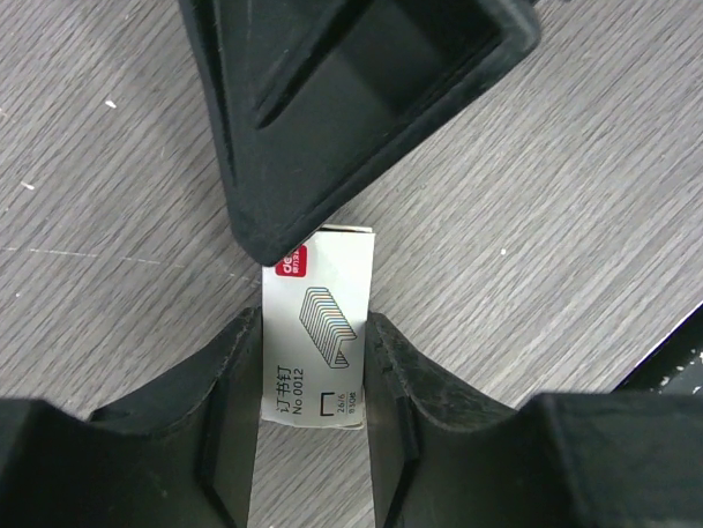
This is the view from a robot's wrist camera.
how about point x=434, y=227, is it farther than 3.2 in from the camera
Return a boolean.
true
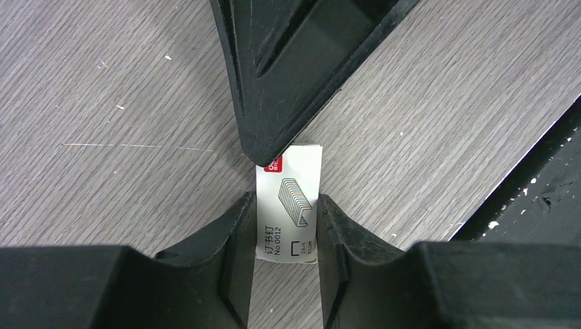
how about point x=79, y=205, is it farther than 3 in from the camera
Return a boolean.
true
